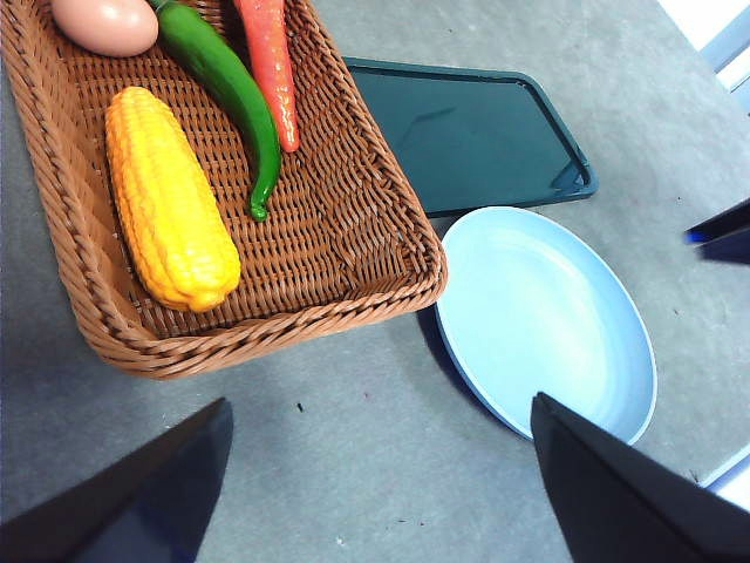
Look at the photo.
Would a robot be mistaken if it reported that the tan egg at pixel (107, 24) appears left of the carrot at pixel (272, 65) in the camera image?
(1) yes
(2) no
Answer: 2
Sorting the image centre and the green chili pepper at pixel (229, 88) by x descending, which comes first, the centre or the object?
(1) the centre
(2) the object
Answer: 1
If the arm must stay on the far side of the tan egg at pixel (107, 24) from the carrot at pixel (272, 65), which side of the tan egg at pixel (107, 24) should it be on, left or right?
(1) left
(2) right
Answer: 1
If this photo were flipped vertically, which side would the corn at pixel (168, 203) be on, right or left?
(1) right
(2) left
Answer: 2
